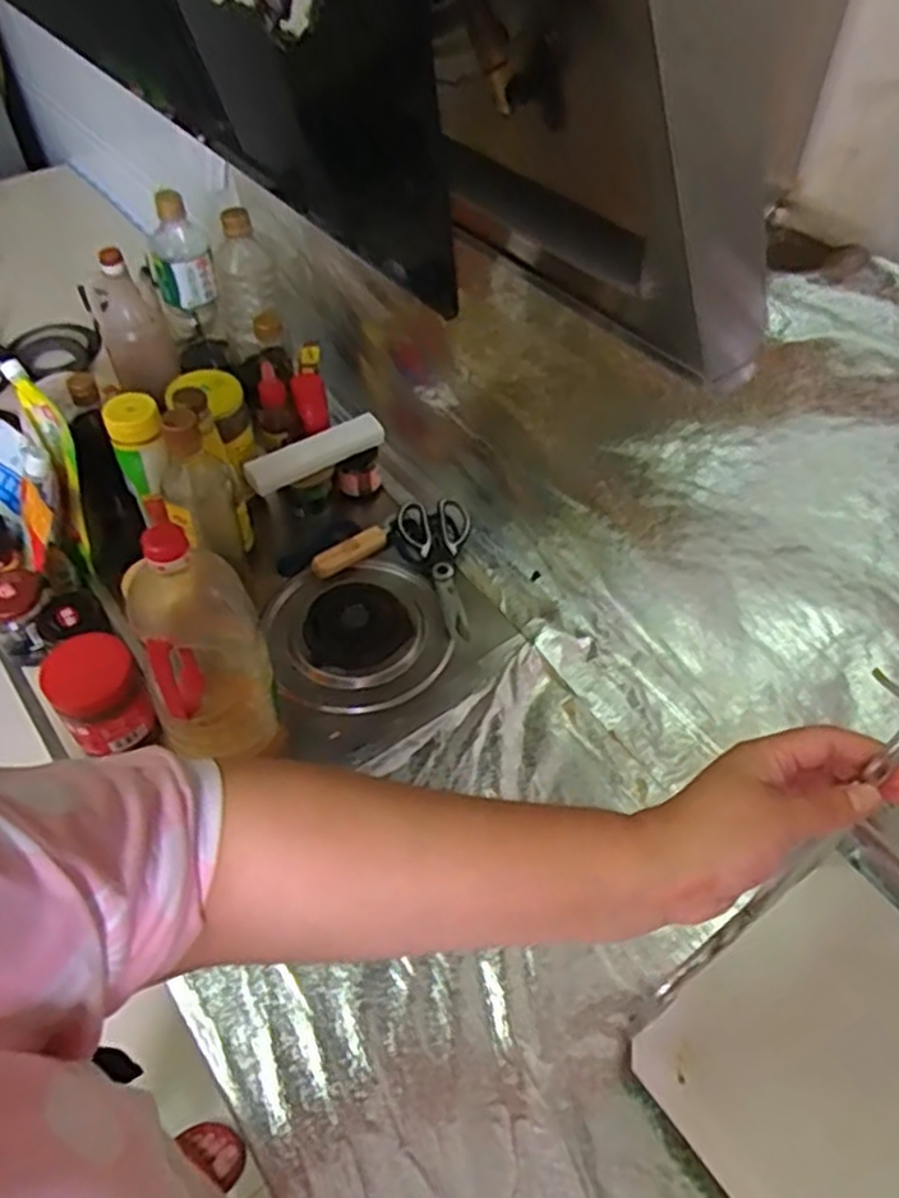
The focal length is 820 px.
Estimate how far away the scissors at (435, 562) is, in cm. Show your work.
Edge pixels: (454, 500), (452, 637)
Real span across the line of sight ≈ 16.1 cm
Span in pixels = √((454 - 452)² + (637 - 500)²) = 137 px
Depth = focal length × real span / span in pixels = 820 × 16.1 / 137 = 96.4 cm
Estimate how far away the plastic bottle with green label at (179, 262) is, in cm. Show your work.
Edge pixels: (168, 189), (193, 335)
Real span across the line of sight ≈ 19.4 cm
Span in pixels = √((193 - 168)² + (335 - 189)²) = 148 px
Depth = focal length × real span / span in pixels = 820 × 19.4 / 148 = 107.5 cm
